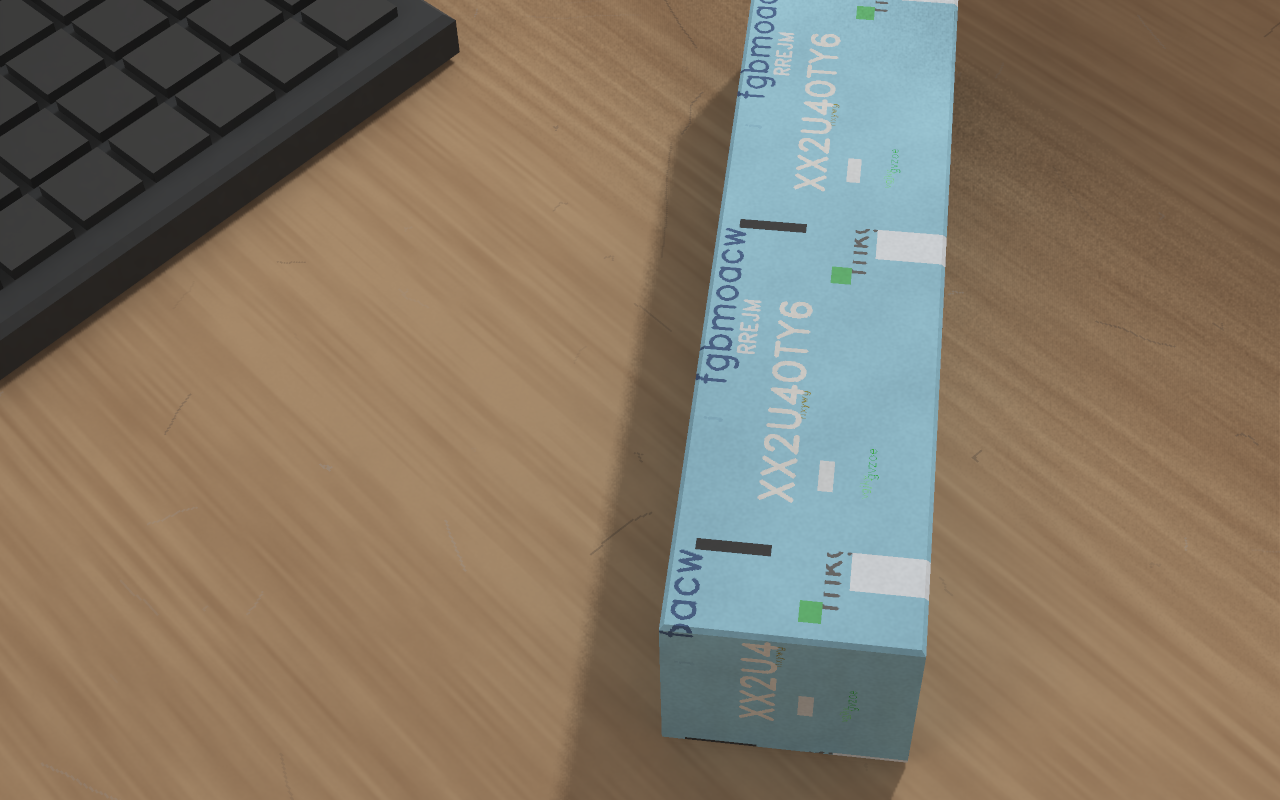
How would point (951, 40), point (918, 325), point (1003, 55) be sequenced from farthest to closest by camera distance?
point (1003, 55) → point (951, 40) → point (918, 325)

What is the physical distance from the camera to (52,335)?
0.420 m

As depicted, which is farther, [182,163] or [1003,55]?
[1003,55]

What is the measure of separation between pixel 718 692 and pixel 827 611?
2.7 centimetres

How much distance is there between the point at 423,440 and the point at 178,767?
0.276 feet

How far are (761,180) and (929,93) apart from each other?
0.142ft

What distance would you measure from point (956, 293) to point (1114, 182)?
51 mm

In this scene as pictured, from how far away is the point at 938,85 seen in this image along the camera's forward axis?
411 millimetres

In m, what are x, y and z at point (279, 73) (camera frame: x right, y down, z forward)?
(-0.082, -0.075, 0.450)

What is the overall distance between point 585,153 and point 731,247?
0.270 ft

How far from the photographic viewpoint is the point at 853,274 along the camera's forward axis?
1.244 feet

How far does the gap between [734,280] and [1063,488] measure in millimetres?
79

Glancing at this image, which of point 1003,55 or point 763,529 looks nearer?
point 763,529

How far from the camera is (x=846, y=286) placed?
1.238 feet

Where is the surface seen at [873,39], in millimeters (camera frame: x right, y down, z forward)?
(50, -77, 421)

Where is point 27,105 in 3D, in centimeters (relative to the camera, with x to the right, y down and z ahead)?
(-13.8, -6.7, 44.5)

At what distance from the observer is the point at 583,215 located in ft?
1.455

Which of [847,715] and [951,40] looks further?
[951,40]

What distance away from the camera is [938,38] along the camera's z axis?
0.420 m

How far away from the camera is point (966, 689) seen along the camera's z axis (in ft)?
1.202

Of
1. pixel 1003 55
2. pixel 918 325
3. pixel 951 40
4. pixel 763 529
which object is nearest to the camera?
pixel 763 529

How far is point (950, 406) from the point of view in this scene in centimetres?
40.8

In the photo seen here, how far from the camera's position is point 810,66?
16.37 inches
